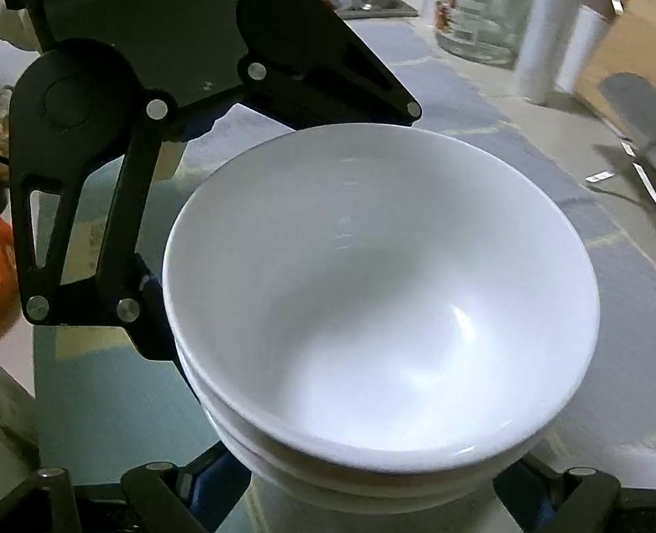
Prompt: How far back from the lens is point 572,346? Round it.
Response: 10 cm

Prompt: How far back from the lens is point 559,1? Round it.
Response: 40 cm

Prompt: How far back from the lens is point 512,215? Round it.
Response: 13 cm

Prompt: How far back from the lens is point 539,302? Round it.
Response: 12 cm

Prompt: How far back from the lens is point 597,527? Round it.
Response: 6 cm

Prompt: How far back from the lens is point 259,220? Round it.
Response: 14 cm

